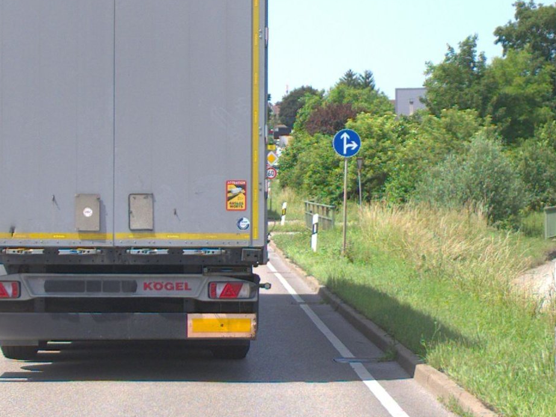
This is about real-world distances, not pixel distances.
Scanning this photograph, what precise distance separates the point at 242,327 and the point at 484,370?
2.26 meters

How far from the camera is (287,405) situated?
16.0 m

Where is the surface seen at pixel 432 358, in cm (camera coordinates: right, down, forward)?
(141, 136, 1881)

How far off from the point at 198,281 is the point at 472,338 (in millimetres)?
2762

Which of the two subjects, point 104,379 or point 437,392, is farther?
point 104,379

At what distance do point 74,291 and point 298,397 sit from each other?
1.99m

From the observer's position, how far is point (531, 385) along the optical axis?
47.4ft

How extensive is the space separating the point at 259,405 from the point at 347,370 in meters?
3.47

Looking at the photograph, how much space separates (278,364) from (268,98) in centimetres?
418

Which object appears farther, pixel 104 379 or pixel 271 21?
pixel 104 379

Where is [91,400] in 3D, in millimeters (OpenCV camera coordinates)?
(-1461, 1495, 16086)

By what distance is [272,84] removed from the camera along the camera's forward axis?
1663 centimetres

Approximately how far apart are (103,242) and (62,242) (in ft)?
1.10

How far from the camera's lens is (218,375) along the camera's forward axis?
1851cm

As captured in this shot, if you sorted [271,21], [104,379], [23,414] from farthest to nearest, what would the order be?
1. [104,379]
2. [271,21]
3. [23,414]

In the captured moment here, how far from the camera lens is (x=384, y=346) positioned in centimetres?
2248

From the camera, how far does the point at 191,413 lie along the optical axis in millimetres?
15166

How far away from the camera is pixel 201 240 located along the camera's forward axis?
16.5m

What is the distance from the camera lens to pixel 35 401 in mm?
16088

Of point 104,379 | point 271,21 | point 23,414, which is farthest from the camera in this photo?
point 104,379

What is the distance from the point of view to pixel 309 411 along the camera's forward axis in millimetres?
16178

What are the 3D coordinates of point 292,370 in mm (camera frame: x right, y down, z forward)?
(133, 1489, 19114)
